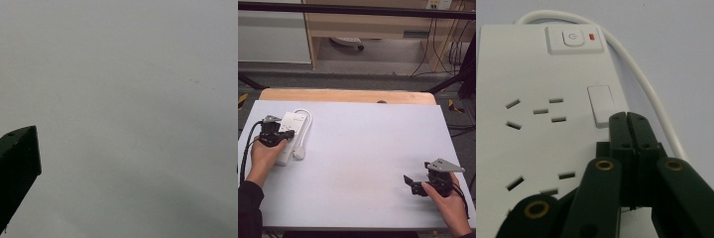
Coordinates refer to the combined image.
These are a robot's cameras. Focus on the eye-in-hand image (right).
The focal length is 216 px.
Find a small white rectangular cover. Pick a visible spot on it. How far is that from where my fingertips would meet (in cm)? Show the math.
Where the fingertips would meet: pixel (622, 133), depth ≈ 11.4 cm
Small white rectangular cover: pixel (601, 105), depth ≈ 12.5 cm
Forward = object depth - fingertip depth = 12.5 - 11.4 = 1.1 cm
Right of the fingertips ≈ -1.1 cm
Down from the fingertips ≈ -1.5 cm
Total distance = √(forward² + right² + down²) = √(1.1² + (-1.1)² + (-1.5)²) = 2.2 cm
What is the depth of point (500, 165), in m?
0.100
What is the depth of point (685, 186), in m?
0.062
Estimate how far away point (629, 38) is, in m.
0.204
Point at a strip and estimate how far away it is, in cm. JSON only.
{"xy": [517, 134], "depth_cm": 10.9}
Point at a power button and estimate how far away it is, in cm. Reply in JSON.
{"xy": [572, 39], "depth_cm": 14.9}
